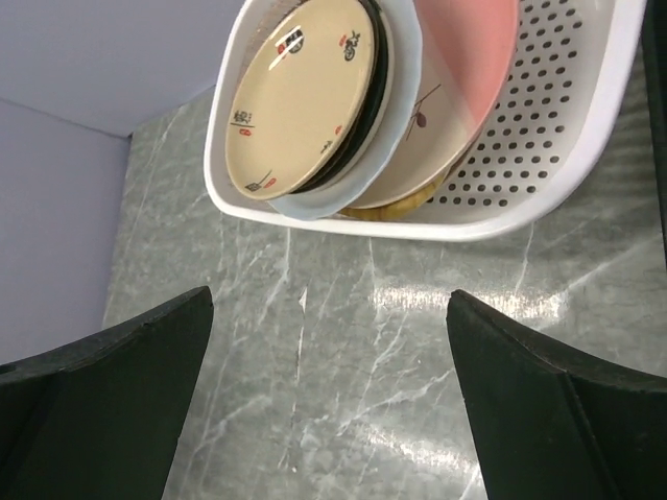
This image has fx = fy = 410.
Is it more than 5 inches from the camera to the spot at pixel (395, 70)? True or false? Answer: True.
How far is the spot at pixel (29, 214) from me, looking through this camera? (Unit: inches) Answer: 27.3
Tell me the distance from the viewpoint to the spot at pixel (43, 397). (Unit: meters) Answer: 0.068
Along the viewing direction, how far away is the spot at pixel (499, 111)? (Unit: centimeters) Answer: 30.5
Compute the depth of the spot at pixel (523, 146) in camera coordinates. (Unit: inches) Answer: 11.4
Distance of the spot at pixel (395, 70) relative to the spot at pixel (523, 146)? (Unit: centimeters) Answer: 11.2
